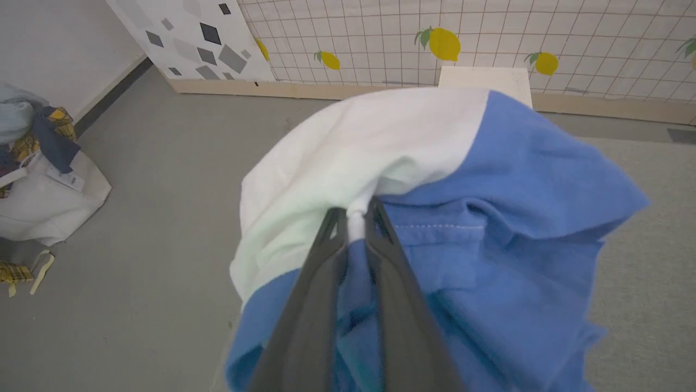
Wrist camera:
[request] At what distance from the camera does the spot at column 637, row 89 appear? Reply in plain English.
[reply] Its depth is about 0.636 m.
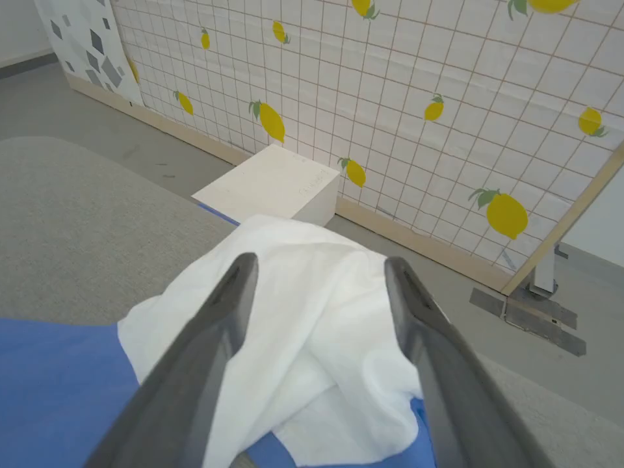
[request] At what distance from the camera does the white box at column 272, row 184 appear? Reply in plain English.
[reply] Its depth is about 0.756 m.
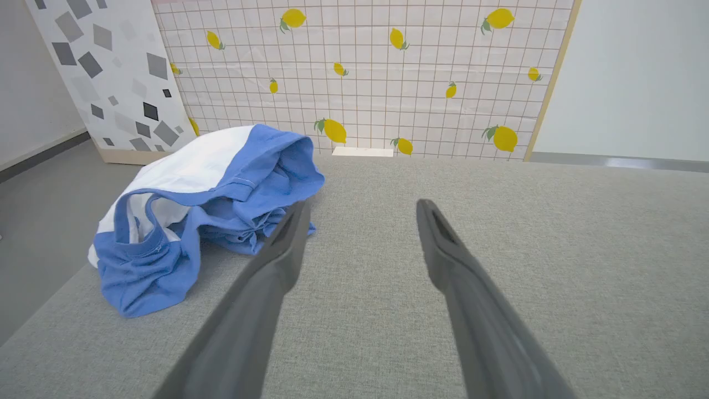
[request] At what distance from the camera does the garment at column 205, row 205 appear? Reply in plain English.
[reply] Its depth is about 0.287 m.
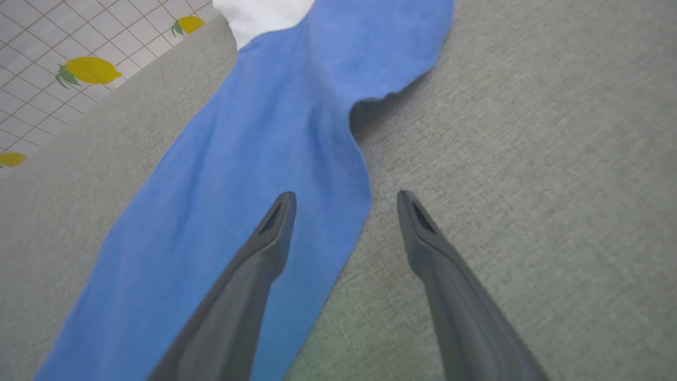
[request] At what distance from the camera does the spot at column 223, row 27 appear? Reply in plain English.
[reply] Its depth is about 0.224 m.
